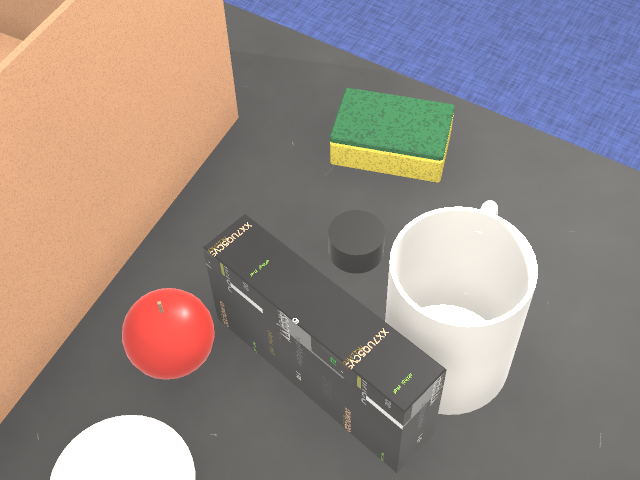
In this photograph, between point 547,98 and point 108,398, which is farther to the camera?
point 547,98

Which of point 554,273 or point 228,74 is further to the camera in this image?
point 228,74

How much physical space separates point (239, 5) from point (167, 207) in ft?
5.529

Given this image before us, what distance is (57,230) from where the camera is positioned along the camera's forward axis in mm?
560

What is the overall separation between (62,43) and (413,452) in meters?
0.322

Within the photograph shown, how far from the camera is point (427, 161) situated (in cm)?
67.7

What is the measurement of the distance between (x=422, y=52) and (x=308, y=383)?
1.689 meters

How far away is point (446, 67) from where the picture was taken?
2115mm

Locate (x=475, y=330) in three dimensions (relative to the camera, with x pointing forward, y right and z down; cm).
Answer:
(49.3, 8.6, 5.0)

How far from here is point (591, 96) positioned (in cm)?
204.8

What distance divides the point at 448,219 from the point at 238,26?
35.7cm

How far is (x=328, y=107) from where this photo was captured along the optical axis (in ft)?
2.453

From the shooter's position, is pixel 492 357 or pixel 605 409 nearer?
pixel 492 357

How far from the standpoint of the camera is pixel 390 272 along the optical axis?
514 mm

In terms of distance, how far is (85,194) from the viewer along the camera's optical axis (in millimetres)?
574

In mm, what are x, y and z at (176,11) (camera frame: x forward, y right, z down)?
(593, -96, -153)

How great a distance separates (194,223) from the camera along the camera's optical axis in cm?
67.7
